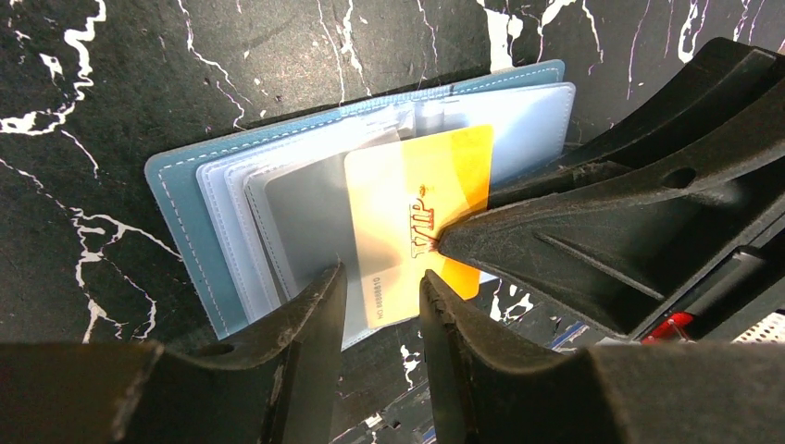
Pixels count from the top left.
Quick check: fingertips to the card at (417, 179), along the approach axis, how far?
(A) 0.091m
(B) 0.022m
(C) 0.045m
(D) 0.185m
B
Right or left: which way to slide the gripper toward the card at (417, 179)?
(A) left
(B) right
B
